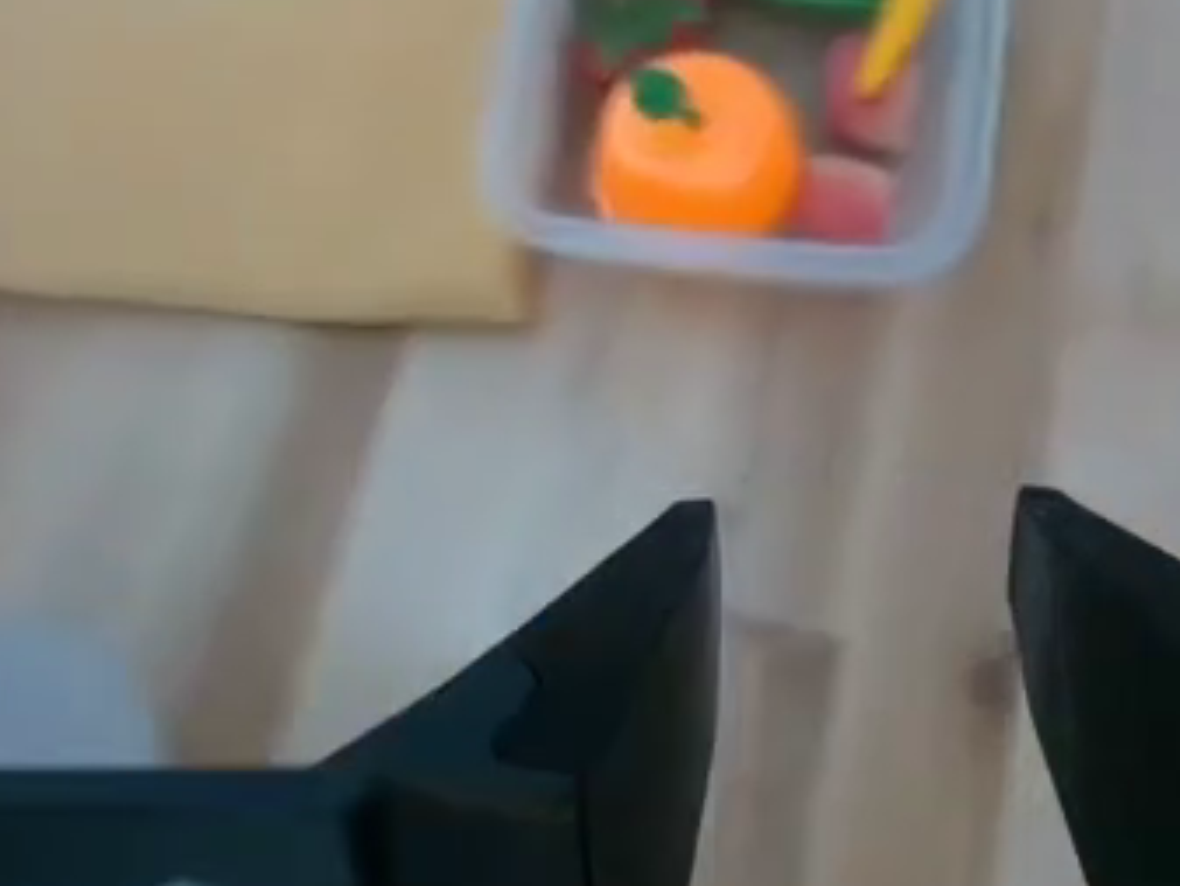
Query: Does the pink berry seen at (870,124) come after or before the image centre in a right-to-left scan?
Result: Before
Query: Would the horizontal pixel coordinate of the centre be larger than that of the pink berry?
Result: No
